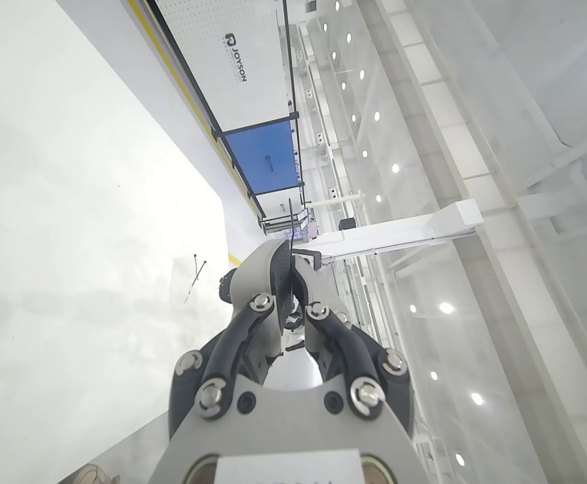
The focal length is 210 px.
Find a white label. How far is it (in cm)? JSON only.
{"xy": [323, 466], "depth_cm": 4.9}
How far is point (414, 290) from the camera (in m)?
3.966
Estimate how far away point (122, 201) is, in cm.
33.9
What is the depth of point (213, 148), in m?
2.303
